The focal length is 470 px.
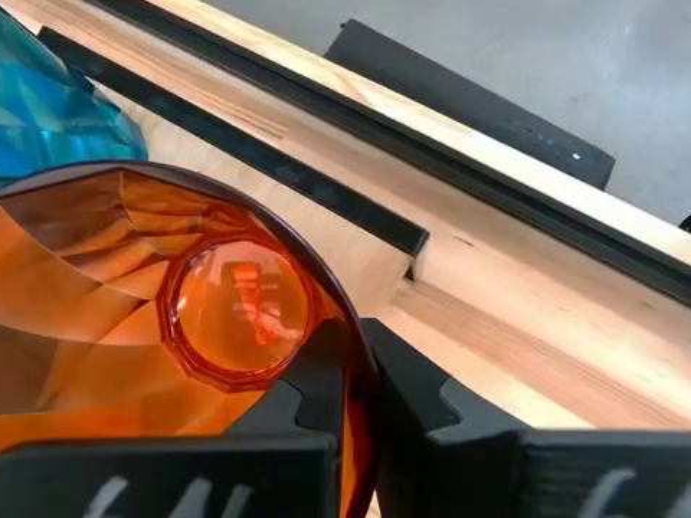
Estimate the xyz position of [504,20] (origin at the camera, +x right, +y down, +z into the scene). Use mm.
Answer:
(399, -602, 1204)

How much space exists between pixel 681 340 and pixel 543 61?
3.465ft

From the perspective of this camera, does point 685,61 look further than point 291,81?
Yes

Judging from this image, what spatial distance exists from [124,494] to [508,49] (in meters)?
1.350

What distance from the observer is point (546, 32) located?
1.189 m

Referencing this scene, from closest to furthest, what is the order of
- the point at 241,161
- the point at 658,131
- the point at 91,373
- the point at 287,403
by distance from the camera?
1. the point at 287,403
2. the point at 91,373
3. the point at 241,161
4. the point at 658,131

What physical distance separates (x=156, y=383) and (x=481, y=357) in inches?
10.12

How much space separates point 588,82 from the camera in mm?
1162

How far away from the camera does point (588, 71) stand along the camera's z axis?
116.5 centimetres

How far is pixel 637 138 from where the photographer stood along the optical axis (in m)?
1.134

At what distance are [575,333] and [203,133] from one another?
10.65 inches

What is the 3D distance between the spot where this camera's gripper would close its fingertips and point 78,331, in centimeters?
7.6

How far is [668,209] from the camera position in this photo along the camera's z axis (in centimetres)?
110.9

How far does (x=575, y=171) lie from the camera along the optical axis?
0.652 meters

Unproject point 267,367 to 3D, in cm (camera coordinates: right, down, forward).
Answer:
(-2.1, 2.9, 12.5)

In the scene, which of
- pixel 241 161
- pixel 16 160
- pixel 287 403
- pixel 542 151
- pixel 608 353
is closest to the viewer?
pixel 287 403

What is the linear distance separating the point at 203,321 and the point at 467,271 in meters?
0.246

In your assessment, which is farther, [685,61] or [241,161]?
[685,61]

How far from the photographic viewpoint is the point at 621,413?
1.041 feet

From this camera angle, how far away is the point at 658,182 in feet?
3.668

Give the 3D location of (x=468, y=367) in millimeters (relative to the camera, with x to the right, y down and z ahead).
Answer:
(85, 76, 333)

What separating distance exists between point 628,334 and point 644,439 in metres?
0.329

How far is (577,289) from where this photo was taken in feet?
1.075

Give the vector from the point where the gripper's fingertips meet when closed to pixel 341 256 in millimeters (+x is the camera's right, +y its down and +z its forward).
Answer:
(-4, -20, 95)

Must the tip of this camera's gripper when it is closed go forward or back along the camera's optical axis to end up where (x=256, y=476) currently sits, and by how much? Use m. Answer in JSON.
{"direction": "back", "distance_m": 0.075}

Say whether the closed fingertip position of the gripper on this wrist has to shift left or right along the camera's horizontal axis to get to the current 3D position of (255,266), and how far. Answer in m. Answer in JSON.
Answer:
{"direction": "left", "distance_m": 0.026}

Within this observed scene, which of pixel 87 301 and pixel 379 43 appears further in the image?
pixel 379 43
